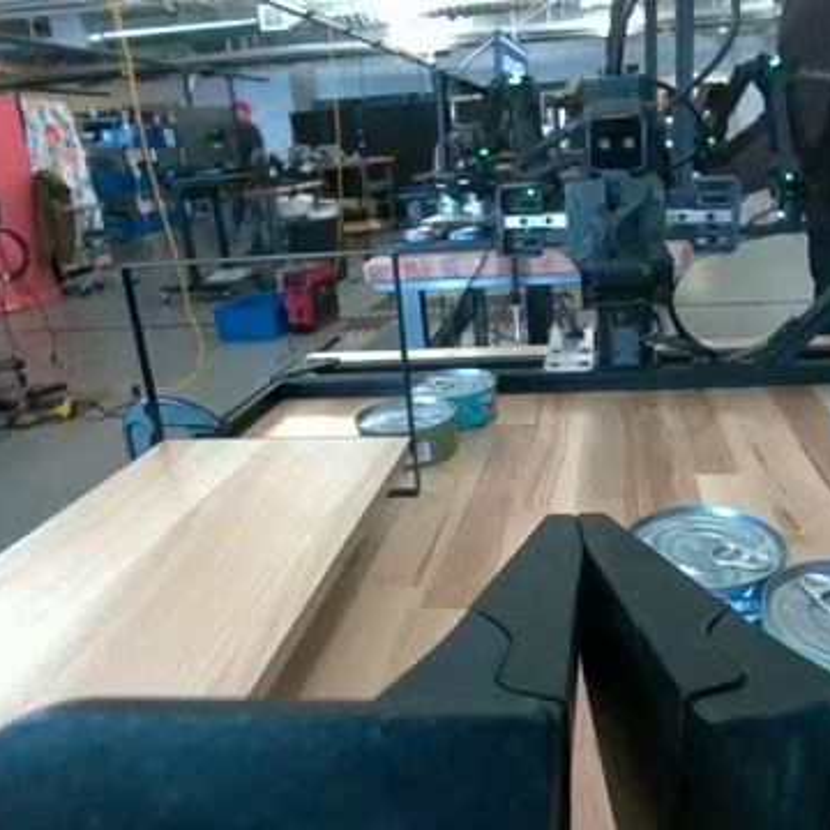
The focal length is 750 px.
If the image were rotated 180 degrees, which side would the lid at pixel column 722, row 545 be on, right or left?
left
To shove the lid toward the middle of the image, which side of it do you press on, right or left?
right
